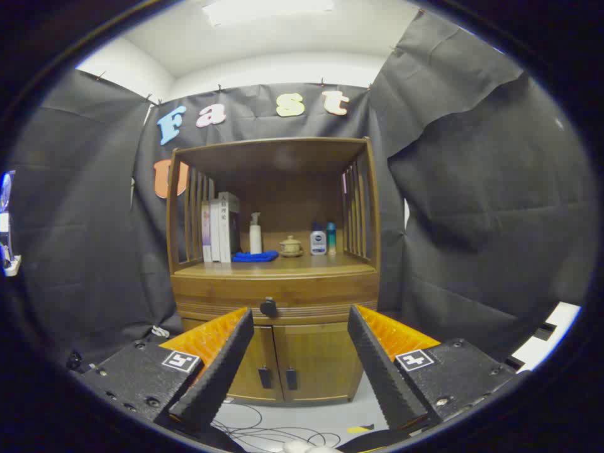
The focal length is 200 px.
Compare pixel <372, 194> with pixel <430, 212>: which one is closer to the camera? pixel <372, 194>
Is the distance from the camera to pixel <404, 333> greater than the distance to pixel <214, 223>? no
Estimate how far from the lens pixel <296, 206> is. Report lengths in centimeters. 82.4
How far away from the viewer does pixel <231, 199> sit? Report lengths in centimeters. 69.4
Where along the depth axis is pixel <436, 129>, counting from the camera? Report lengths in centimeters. 61.5
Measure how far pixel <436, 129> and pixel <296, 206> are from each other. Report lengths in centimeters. 73.6
